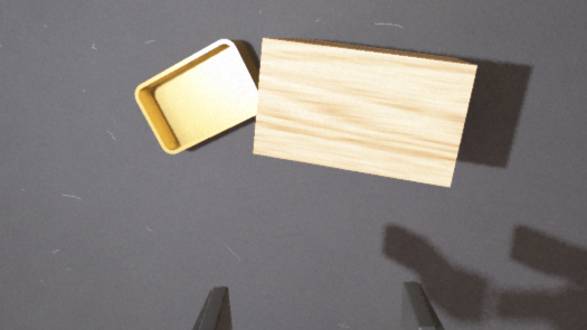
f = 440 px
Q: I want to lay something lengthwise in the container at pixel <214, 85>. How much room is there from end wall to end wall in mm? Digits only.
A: 70
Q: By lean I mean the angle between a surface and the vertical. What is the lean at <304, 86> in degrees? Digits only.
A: 90
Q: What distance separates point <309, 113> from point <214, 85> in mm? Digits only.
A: 104
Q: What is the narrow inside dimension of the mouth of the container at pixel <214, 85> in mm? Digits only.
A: 43
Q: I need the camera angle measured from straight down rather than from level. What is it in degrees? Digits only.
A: 21
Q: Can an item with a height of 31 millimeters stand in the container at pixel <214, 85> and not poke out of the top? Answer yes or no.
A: no
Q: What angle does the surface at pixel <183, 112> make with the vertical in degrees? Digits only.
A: 90
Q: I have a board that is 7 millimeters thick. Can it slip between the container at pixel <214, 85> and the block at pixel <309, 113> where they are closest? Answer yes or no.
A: yes
